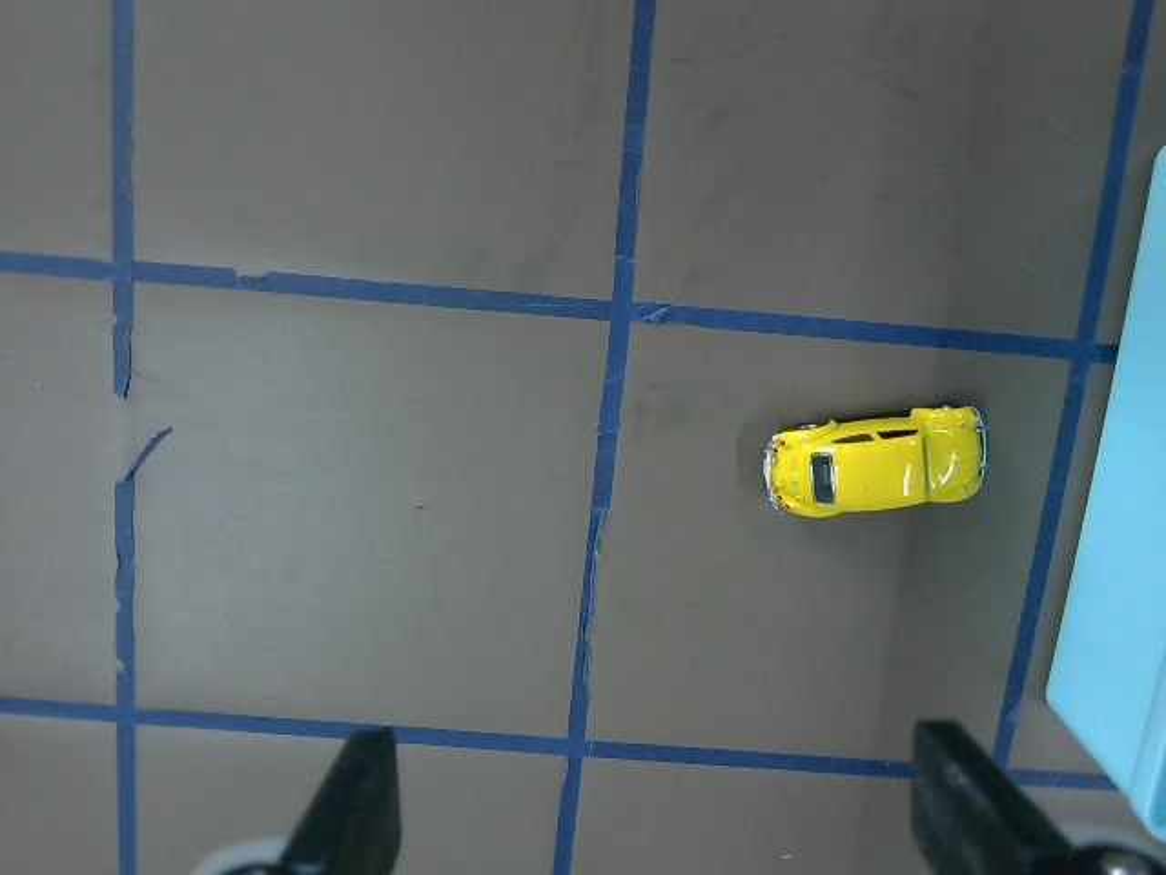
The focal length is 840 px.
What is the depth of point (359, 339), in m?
0.422
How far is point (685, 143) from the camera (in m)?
0.406
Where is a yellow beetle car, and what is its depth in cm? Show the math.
Location: (924, 454)
Edge pixels: (764, 475), (986, 449)
Span in the image = √((986 − 764)² + (475 − 449)²) = 224 px
Actual span ≈ 11.0 cm
Depth = focal length × actual span ÷ span in the image = 840 × 11.0 ÷ 224 = 41.2 cm
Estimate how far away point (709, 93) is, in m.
0.402
